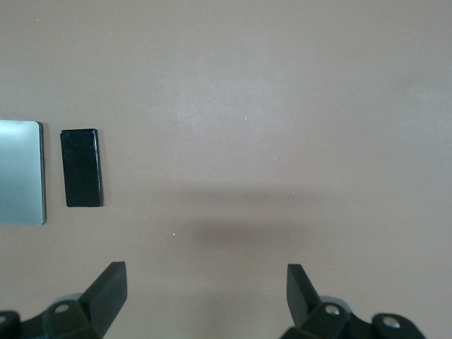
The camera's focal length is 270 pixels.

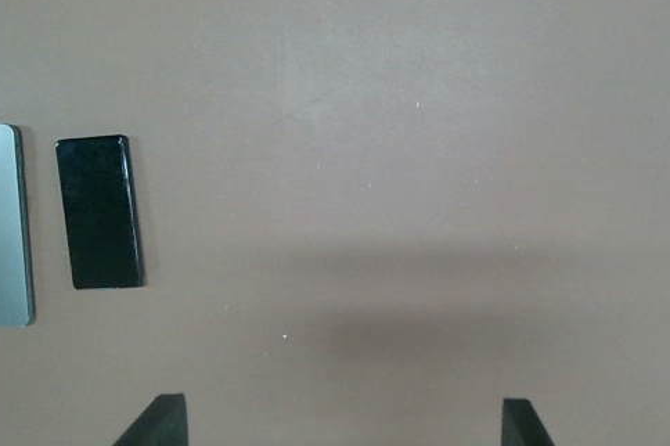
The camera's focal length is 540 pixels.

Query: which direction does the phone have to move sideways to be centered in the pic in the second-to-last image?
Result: right
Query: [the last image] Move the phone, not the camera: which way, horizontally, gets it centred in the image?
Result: right
